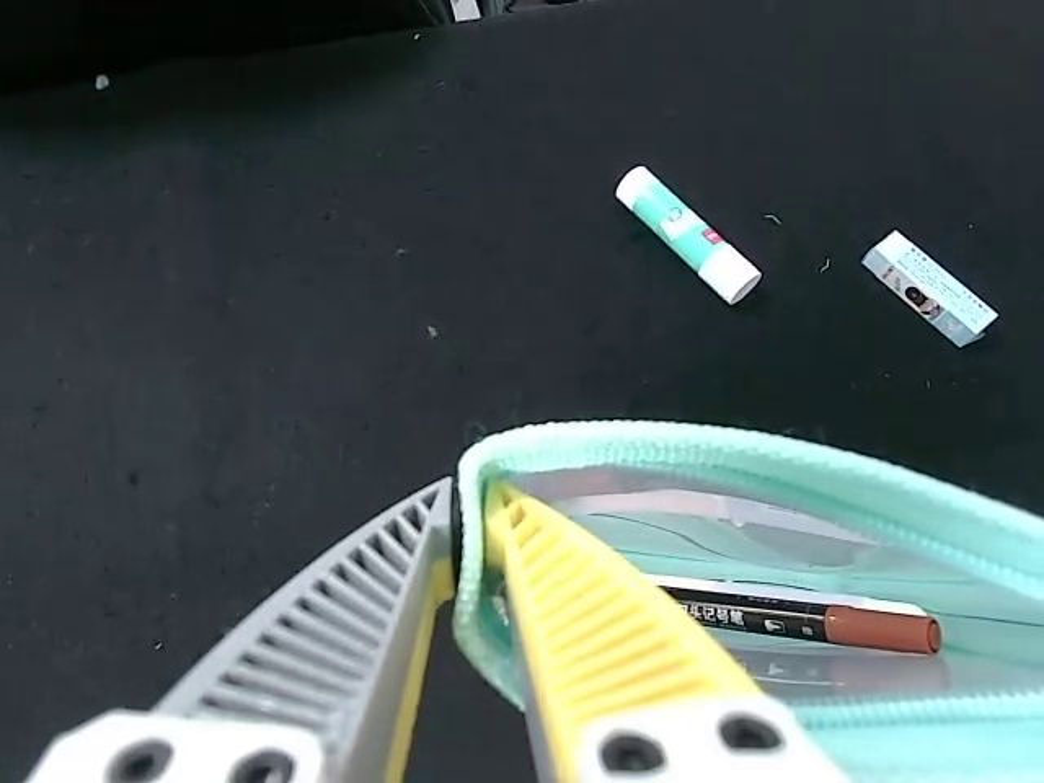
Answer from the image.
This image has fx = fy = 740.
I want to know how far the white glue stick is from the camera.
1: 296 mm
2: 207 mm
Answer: 1
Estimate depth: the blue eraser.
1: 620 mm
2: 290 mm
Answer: 2
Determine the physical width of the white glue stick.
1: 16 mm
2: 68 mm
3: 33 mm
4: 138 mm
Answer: 1
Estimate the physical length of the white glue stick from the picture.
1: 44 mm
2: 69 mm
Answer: 2
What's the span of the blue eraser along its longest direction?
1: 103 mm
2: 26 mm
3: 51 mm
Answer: 3
